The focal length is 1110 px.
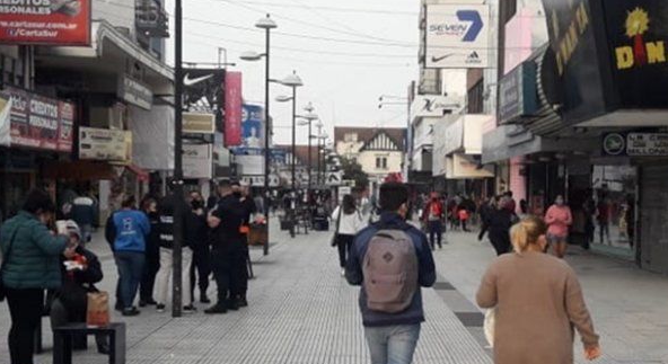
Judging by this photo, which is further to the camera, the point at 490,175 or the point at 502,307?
the point at 490,175

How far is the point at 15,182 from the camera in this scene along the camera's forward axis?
120 ft

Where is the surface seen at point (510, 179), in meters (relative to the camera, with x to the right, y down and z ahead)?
(6.89, -0.09, 43.02)

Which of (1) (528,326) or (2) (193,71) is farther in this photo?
(2) (193,71)

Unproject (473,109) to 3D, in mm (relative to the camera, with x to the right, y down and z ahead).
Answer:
(6906, -3569, 54806)

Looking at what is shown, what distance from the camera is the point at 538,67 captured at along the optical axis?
2446 centimetres

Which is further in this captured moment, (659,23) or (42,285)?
(659,23)

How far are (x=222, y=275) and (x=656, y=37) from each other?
748 cm

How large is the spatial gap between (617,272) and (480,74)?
32.5m

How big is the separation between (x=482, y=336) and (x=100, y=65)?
2854 cm

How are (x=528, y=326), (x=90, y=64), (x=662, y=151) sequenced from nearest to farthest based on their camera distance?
(x=528, y=326) < (x=662, y=151) < (x=90, y=64)

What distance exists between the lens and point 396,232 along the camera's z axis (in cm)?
677

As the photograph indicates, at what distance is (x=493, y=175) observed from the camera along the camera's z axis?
47.7m

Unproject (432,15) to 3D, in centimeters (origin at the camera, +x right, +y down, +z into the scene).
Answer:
(333, -560, 3734)

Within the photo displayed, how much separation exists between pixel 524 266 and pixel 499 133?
29.7 metres

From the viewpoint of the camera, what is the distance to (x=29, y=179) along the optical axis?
124ft

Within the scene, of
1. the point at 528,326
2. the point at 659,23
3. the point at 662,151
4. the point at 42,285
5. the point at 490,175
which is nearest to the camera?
the point at 528,326

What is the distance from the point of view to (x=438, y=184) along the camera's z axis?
77.5m

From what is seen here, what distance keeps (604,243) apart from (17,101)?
15.2 m

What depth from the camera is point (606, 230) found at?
27.5 metres

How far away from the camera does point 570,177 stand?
32998mm

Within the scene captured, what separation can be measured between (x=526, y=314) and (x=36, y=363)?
5.93 meters

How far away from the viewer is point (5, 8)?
1090 inches
